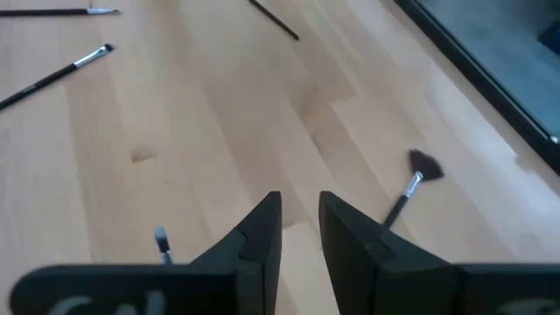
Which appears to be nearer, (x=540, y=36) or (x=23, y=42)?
(x=23, y=42)

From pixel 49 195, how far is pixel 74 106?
0.331ft

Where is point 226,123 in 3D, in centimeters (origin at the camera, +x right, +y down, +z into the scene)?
(-5.8, -3.8, 31.5)

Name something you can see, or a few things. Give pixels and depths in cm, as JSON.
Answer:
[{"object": "small fan-tipped brush", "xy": [411, 187], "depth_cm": 31.0}]

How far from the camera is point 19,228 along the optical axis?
23.3 centimetres

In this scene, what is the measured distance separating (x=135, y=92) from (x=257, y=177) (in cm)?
17.0

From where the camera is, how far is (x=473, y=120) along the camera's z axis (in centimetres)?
37.8

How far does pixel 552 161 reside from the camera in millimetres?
359

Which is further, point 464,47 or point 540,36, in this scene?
point 540,36

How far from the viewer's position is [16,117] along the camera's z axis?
0.281 m

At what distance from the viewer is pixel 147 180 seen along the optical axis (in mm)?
270

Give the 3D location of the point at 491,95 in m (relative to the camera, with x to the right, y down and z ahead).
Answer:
(0.304, -0.089, 0.402)

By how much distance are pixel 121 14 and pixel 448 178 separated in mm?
462

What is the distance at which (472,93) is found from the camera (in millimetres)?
405

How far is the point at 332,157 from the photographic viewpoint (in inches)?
12.42

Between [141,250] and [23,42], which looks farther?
[23,42]

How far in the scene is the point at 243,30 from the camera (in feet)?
1.301

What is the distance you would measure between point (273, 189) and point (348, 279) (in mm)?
207
